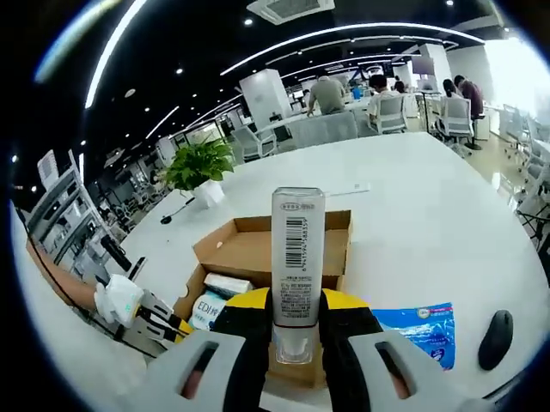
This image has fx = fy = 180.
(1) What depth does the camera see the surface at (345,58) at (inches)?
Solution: 155.5 in
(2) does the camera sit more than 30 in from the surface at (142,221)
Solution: yes
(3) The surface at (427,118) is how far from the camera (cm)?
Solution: 230.4 cm
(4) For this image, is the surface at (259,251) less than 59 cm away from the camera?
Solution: yes
